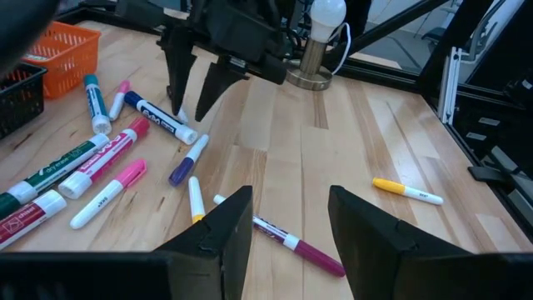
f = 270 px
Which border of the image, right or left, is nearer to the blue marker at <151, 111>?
left
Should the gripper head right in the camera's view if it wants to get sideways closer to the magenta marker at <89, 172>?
no
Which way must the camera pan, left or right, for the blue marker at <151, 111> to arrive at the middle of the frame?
left
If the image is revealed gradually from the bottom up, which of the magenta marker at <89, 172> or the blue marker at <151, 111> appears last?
the blue marker
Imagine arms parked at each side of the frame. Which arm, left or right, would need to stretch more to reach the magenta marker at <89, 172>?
right
